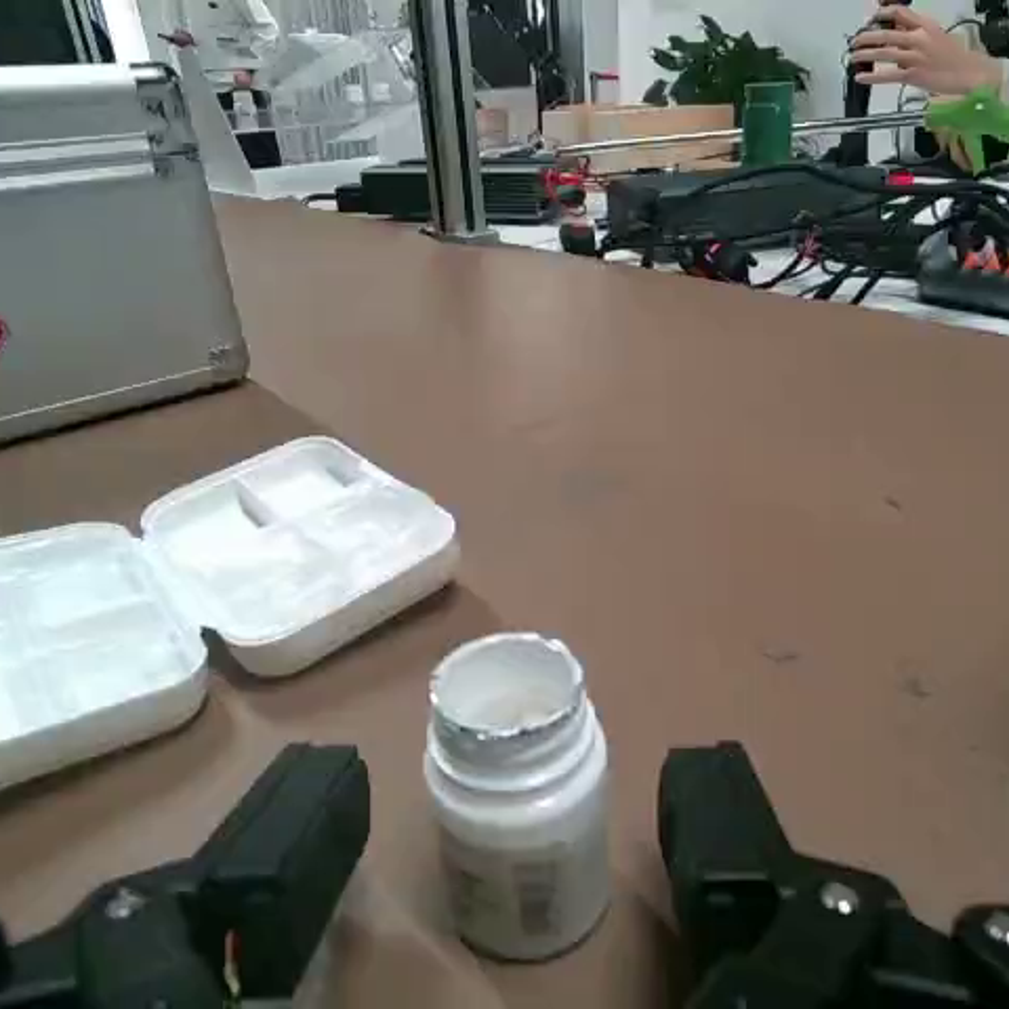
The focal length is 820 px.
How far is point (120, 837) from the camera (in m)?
0.18
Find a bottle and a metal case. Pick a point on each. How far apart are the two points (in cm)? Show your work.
Bottle: at (507, 789), depth ≈ 13.1 cm
Metal case: at (45, 242), depth ≈ 36.3 cm
Offset in the image plane ≈ 28.1 cm
Depth offset = 36.3 - 13.1 = 23.2 cm
Total distance = √(offset in the image plane² + depth offset²) = √(28.1² + 23.2²) = 36.4 cm
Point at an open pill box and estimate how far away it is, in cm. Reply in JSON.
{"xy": [143, 602], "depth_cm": 23.9}
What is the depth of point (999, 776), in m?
0.18
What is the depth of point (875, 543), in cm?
27.4
